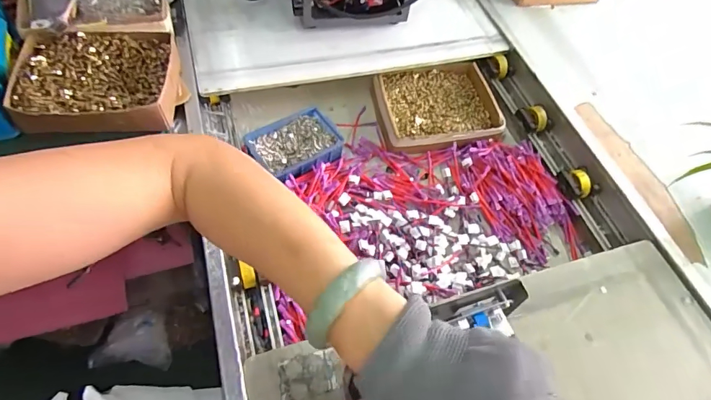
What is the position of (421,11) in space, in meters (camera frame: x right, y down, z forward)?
(0.142, -0.406, 0.927)

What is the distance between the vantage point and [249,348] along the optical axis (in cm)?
54.9

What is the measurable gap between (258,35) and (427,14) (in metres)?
0.361

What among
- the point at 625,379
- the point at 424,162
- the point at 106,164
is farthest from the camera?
the point at 424,162

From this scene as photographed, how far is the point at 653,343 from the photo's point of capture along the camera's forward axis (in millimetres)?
549

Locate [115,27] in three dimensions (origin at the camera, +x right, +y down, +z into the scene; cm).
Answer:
(-39.5, -28.2, 70.7)

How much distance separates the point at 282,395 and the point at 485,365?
31.4 cm

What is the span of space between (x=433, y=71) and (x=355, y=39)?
168 mm

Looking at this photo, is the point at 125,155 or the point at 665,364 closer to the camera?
the point at 125,155

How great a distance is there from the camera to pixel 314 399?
19.07 inches

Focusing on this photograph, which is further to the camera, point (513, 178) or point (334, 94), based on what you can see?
point (334, 94)

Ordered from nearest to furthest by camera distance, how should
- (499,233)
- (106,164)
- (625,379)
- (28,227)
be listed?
(28,227) → (106,164) → (625,379) → (499,233)

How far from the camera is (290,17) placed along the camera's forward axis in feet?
2.831

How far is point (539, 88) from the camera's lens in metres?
0.836

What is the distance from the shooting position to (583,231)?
2.263 feet

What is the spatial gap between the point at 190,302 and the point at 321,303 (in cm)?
106.4

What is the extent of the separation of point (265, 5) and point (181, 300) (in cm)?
81.9

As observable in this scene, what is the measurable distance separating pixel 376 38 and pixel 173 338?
0.959 metres

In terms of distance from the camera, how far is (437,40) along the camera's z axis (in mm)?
877

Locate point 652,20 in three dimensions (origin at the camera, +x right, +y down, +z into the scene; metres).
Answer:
(0.645, -0.389, 0.936)

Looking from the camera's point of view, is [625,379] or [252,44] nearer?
[625,379]

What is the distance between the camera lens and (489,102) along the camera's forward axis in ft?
2.757

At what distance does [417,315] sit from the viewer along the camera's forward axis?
0.884 feet
